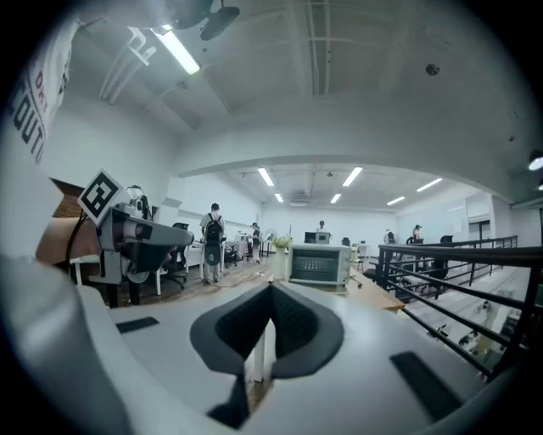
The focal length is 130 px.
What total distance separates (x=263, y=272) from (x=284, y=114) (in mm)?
3806

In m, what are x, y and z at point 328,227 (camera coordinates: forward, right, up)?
(5.169, 2.331, -0.402)

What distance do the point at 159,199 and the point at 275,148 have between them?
2387 mm

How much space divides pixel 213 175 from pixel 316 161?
2.985 meters

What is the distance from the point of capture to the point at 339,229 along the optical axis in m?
5.068

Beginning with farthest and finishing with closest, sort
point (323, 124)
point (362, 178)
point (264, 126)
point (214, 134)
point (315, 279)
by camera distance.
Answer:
point (362, 178) → point (214, 134) → point (264, 126) → point (323, 124) → point (315, 279)

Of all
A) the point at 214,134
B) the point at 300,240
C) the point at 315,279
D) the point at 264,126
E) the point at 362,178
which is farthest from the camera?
the point at 300,240

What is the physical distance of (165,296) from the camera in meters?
1.415

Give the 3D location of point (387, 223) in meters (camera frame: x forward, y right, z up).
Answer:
(4.530, 4.991, -0.266)

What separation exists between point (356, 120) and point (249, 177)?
148.87 inches

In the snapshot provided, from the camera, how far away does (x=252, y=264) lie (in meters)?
4.290

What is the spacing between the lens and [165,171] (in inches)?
80.36

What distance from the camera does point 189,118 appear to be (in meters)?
1.946

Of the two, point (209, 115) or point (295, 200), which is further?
point (295, 200)

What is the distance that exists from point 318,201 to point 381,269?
430.7 centimetres

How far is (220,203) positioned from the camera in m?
3.785

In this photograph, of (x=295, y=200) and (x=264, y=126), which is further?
(x=295, y=200)

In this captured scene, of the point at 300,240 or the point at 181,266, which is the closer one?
the point at 181,266

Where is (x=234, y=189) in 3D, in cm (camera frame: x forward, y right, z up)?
(444.9, -142.6, 104.3)

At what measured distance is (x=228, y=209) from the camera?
4194 millimetres

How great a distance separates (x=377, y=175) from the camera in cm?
339.6

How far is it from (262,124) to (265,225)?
4.335 metres

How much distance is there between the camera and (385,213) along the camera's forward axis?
4595 mm
